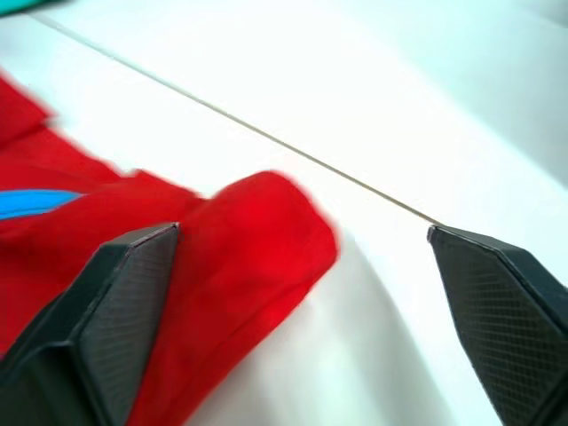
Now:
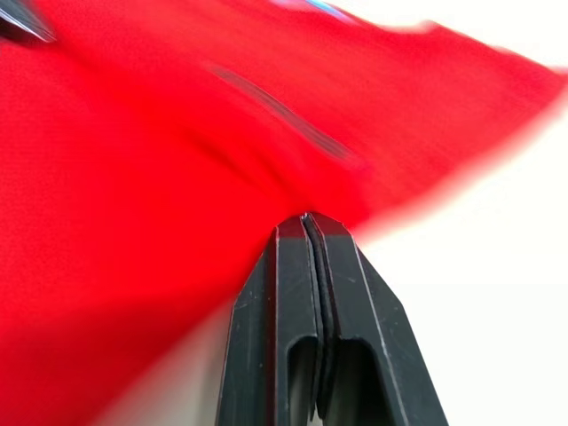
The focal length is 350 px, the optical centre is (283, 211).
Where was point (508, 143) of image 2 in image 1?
out of view
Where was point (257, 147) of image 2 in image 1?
out of view
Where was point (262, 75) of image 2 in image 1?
out of view
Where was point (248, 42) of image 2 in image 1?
out of view
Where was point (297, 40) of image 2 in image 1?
out of view
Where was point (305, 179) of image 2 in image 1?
out of view
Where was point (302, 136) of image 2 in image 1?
out of view
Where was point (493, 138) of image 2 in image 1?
out of view
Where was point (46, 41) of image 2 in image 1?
out of view
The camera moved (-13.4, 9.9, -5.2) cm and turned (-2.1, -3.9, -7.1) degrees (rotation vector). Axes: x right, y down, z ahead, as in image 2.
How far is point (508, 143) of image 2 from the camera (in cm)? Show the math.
Same point in image 1: out of view, so can't triangulate
Depth: about 13.4 cm
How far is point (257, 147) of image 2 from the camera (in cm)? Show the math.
Same point in image 1: out of view, so can't triangulate
Depth: about 10.6 cm
